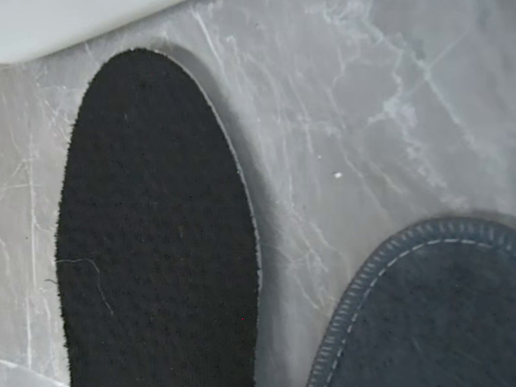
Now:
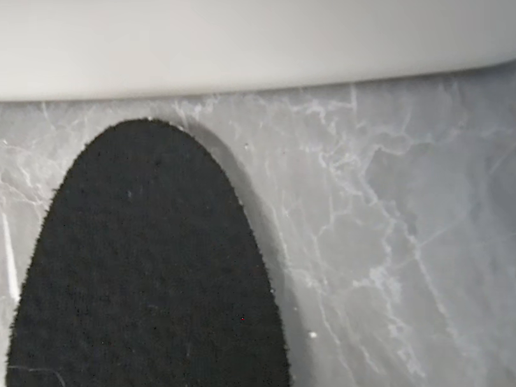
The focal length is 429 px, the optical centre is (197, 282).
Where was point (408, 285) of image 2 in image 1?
[421, 108]
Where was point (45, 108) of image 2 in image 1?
[89, 49]
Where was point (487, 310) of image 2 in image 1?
[503, 109]
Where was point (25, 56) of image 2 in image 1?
[60, 0]
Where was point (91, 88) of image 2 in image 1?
[117, 14]
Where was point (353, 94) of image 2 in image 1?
out of view
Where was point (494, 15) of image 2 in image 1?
out of view
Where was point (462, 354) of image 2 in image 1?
[480, 157]
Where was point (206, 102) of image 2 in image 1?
out of view
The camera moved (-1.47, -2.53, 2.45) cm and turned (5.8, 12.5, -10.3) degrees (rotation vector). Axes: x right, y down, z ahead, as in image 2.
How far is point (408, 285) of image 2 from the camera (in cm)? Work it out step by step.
Match in image 1: (421, 108)
Lens distortion: small, but non-square pixels can throw off triangulation
Depth: about 11.8 cm
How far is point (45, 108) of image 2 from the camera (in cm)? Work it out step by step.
Match in image 1: (89, 49)
Lens distortion: small, but non-square pixels can throw off triangulation
Depth: about 14.6 cm
